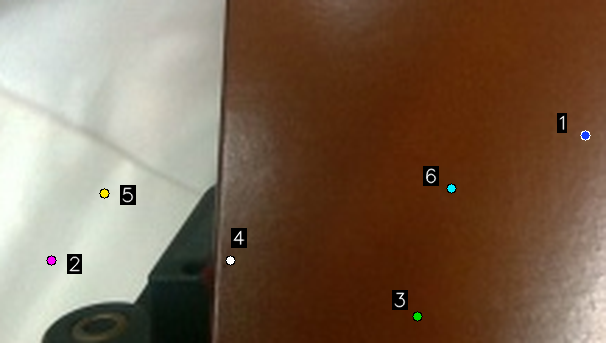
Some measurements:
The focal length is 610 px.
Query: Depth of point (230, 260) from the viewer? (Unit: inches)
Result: 3 inches
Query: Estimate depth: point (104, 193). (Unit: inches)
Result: 10 inches
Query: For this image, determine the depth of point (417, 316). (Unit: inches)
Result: 3 inches
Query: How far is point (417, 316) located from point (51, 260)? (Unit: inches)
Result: 9 inches
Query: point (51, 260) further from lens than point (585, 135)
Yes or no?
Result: Yes
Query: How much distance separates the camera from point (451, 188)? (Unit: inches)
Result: 3 inches
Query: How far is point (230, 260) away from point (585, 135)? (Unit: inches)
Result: 2 inches
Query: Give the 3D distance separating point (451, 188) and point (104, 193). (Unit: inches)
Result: 8 inches
